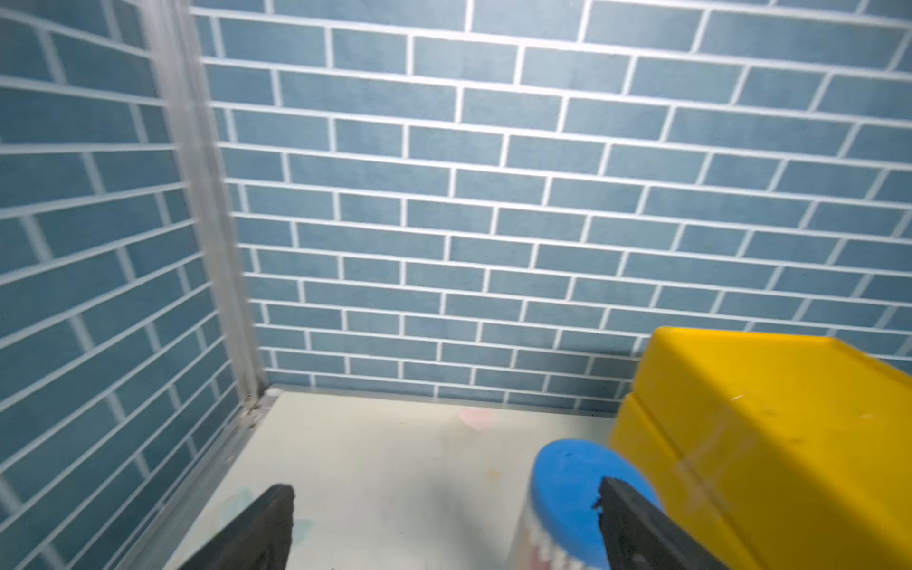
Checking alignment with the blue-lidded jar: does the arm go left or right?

Right

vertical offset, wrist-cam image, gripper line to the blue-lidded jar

Down 7.8 centimetres

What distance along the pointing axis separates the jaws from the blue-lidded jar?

About 3.0 centimetres

